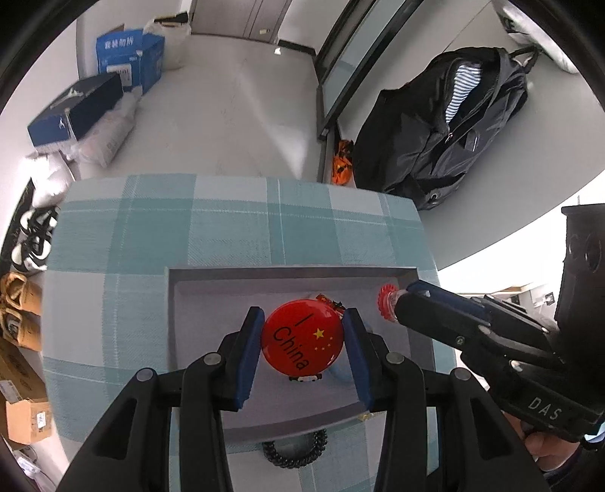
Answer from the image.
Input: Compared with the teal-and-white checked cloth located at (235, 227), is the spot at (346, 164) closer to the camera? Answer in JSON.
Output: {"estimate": false}
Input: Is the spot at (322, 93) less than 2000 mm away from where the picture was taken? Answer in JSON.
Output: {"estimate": true}
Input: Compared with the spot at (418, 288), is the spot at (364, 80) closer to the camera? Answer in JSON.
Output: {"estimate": false}
